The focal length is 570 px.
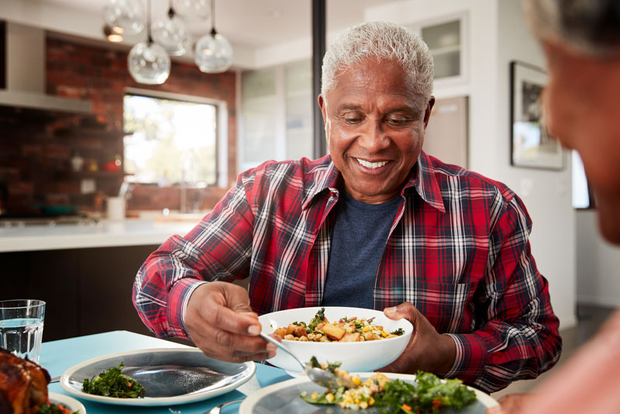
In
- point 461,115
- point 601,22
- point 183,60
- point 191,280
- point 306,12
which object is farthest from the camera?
point 183,60

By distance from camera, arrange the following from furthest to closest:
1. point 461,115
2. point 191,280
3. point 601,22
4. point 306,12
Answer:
point 306,12 → point 461,115 → point 191,280 → point 601,22

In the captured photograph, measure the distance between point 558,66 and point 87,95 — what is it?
5.96 meters

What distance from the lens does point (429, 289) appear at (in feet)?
4.37

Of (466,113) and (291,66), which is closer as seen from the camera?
(466,113)

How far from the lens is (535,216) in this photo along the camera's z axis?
458cm

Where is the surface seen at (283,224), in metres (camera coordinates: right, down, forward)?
(-0.07, 0.04, 1.44)

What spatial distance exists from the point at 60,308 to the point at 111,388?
6.91 feet

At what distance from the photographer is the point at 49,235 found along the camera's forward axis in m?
2.73

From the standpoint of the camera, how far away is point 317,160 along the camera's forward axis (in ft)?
5.20

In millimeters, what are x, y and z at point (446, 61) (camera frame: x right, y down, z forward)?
(1083, -1150, 4508)

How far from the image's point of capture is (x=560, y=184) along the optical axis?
4.93 meters

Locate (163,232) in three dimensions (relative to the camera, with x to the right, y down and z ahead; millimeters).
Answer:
(-789, 140, 3074)

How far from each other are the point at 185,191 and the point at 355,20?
2.74m

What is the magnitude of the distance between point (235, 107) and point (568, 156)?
152 inches

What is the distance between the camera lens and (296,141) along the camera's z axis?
6453mm

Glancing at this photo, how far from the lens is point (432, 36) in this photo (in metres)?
4.57

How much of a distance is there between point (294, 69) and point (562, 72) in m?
6.24

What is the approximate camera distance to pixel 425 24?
4578 mm

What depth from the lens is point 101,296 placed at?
2900mm

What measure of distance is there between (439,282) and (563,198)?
161 inches

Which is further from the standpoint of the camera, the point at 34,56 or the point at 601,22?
the point at 34,56

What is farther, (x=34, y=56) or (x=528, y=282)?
(x=34, y=56)
